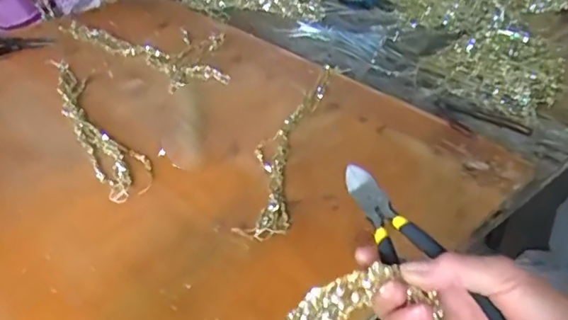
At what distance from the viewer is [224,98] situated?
78.5cm

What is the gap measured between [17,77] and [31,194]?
28.5 centimetres

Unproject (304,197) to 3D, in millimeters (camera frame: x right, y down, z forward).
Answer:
(23, 42, 614)

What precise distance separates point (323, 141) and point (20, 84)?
461 mm

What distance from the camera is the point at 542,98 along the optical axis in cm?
78.1

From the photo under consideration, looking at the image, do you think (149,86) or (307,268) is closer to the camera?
(307,268)

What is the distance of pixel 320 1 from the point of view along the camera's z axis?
41.93 inches

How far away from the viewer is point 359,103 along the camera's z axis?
0.782m

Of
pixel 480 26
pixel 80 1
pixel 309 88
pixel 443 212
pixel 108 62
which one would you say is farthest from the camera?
pixel 80 1

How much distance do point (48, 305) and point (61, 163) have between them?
8.91 inches

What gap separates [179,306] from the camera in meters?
0.491

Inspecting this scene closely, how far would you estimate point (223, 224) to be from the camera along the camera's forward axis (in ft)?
1.880

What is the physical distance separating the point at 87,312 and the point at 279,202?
221 millimetres

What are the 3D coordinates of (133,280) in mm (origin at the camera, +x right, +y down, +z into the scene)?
(-142, 114, 517)

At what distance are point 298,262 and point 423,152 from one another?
0.249m

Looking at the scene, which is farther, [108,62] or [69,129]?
[108,62]

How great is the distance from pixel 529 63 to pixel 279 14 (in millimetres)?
474

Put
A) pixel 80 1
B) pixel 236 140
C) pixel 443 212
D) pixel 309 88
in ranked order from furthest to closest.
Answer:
pixel 80 1
pixel 309 88
pixel 236 140
pixel 443 212

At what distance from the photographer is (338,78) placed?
82.1cm

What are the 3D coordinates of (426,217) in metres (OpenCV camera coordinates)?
(0.162, 0.066, 0.621)

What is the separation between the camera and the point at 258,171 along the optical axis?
64.9 centimetres

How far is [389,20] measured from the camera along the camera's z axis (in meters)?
1.044

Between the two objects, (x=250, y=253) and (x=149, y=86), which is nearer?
(x=250, y=253)
